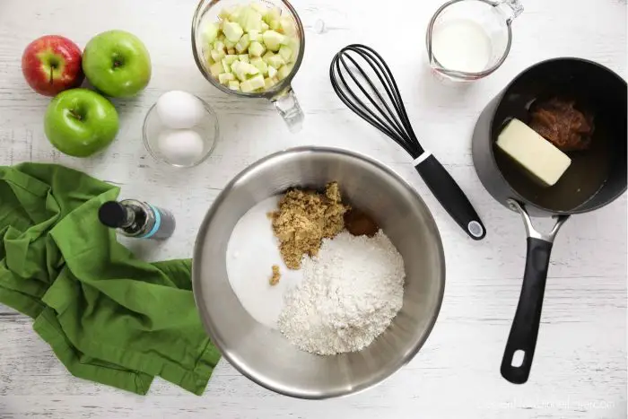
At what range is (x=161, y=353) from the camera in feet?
2.57

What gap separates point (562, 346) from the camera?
2.67ft

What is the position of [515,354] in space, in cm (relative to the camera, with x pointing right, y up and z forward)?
(31, -23, 74)

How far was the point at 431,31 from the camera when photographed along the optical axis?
0.79 metres

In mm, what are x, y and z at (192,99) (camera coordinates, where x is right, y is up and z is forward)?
(-192, 174, 755)

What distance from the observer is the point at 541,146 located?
0.72 meters

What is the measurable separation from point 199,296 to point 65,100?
37 centimetres

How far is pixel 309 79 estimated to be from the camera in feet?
2.67

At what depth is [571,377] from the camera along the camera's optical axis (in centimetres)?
81

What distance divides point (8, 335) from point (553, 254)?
0.93 metres

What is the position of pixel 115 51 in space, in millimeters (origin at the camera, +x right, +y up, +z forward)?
(-309, 245, 744)

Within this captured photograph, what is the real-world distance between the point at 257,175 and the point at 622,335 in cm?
67

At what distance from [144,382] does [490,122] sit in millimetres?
679

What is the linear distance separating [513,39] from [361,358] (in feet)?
1.95

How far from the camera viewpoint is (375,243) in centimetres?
77

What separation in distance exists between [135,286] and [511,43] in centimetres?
74

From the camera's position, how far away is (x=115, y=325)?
77 cm

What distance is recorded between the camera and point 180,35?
819 millimetres
